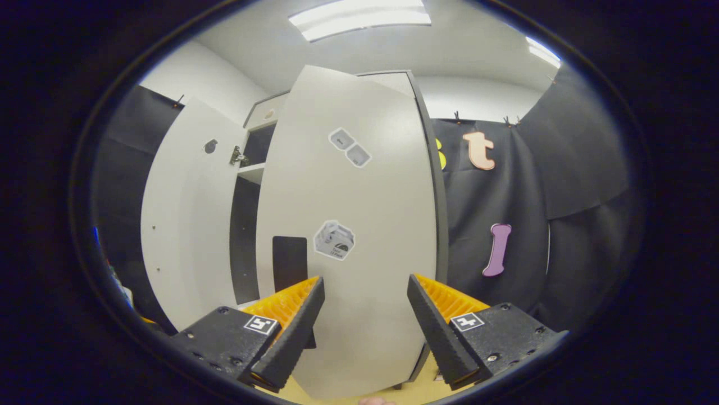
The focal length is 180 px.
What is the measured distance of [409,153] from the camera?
0.279 metres

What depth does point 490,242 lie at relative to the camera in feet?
2.130

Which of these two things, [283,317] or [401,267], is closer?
[283,317]

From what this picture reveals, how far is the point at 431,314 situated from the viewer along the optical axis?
0.084 metres

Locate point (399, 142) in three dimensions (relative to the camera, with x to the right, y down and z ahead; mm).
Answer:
(67, -124, 279)

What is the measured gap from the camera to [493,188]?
2.252 feet

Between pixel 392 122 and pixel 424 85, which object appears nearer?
pixel 392 122

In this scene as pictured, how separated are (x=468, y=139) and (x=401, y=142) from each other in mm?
788

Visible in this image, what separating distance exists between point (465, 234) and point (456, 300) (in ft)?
2.407

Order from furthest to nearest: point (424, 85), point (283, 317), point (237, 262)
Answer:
point (424, 85)
point (237, 262)
point (283, 317)

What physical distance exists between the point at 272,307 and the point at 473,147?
1.039 meters

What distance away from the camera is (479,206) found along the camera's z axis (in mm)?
693

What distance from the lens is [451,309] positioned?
0.082 meters

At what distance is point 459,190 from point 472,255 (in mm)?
340

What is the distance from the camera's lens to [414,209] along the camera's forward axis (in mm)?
263

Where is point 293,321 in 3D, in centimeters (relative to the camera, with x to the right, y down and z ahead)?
(-3.8, 7.4, 7.8)

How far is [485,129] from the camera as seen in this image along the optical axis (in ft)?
2.532

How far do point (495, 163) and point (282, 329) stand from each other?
1033 mm

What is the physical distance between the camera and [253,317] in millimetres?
66

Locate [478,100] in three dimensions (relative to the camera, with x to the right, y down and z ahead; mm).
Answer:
(1054, -1070, 1044)

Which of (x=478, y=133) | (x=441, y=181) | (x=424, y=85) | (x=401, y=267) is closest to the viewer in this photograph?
(x=401, y=267)

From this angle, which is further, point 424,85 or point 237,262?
point 424,85

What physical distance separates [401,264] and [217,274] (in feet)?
1.413
